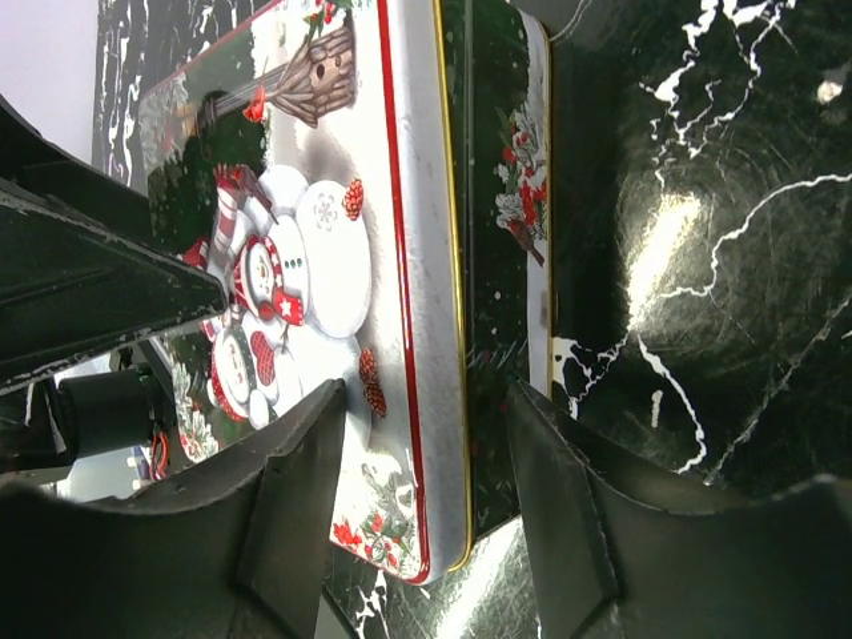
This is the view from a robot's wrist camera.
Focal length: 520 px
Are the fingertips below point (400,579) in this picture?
no
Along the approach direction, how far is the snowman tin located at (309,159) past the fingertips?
1.8 inches
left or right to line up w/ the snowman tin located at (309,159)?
left
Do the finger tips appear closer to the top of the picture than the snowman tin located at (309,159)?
no
